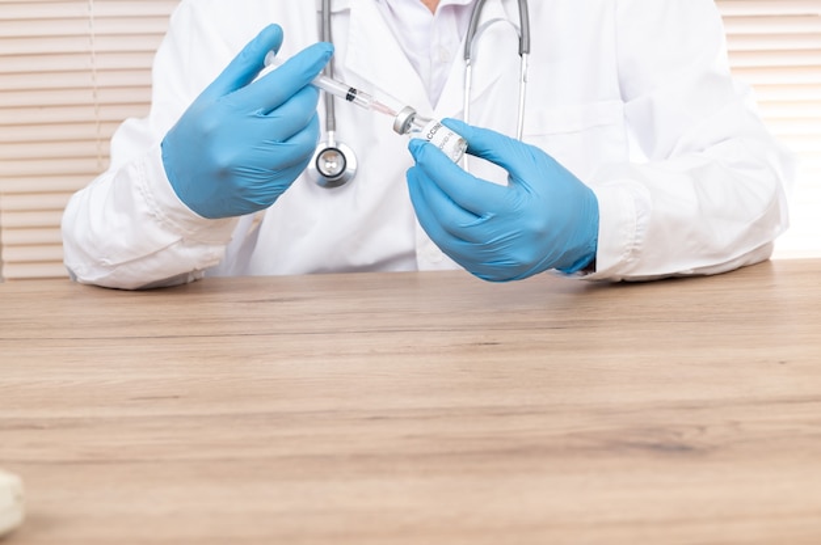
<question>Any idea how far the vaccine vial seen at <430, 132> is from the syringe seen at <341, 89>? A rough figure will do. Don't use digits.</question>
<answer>eleven centimetres</answer>
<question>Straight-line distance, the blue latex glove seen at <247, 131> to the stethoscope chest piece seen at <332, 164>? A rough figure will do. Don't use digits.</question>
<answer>twenty-five centimetres</answer>
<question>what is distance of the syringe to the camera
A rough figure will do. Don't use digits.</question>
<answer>one hundred twenty-two centimetres</answer>
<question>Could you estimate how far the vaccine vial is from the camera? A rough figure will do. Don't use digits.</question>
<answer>one hundred fifteen centimetres</answer>
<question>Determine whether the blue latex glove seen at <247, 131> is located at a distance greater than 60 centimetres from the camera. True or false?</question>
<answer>true</answer>
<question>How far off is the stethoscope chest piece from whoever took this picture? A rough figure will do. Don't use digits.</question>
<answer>one hundred forty-three centimetres</answer>
